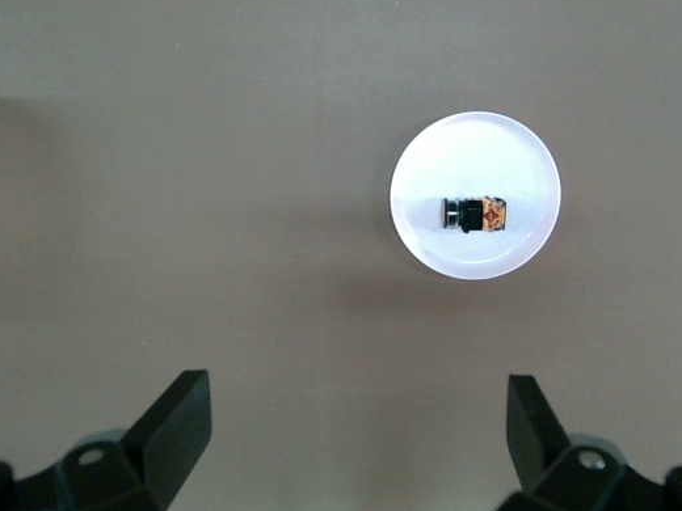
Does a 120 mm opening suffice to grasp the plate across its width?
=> no
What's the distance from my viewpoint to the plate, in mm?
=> about 559 mm
